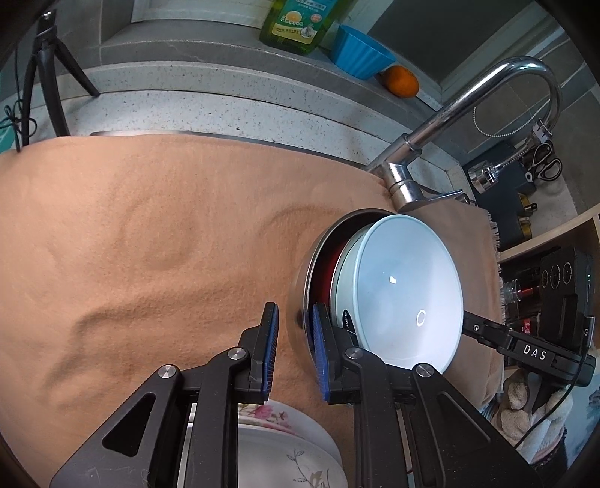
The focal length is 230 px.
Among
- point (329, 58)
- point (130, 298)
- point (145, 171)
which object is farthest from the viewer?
point (329, 58)

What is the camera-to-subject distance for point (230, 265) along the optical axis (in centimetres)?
17.6

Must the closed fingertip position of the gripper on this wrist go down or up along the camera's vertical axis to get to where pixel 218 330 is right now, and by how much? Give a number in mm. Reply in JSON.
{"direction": "down", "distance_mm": 25}

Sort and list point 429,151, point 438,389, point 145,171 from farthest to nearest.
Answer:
point 429,151, point 145,171, point 438,389

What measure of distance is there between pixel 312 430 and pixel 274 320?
4.40 inches

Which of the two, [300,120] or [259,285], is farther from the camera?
[300,120]

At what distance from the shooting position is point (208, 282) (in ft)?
0.539

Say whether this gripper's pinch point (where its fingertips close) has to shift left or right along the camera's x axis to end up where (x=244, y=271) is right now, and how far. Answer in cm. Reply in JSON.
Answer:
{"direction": "left", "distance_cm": 4.0}

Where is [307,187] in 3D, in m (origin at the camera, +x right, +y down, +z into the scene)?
(0.012, -0.064, 0.236)

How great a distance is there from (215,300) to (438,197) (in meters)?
0.283

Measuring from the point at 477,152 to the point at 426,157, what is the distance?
0.584 feet

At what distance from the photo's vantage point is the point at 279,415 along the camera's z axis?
0.132 m

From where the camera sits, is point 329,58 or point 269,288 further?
point 329,58

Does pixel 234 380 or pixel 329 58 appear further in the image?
pixel 329 58

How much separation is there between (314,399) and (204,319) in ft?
0.373

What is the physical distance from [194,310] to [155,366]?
0.177ft

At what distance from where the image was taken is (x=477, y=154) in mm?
437

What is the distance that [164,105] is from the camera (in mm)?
237

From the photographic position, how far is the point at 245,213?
19.6cm

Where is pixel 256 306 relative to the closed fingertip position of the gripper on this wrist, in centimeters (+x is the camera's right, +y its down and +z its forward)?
(-3.0, 1.0, 4.3)

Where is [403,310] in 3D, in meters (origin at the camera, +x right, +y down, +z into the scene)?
(0.074, 0.042, 0.142)

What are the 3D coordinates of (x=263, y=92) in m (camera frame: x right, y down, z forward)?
(-0.049, -0.236, 0.289)

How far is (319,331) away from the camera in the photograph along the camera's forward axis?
0.093 m

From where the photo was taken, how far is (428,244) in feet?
0.480

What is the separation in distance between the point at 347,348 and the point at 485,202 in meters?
0.598

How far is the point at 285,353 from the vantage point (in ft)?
0.560

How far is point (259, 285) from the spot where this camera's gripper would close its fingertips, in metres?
0.058
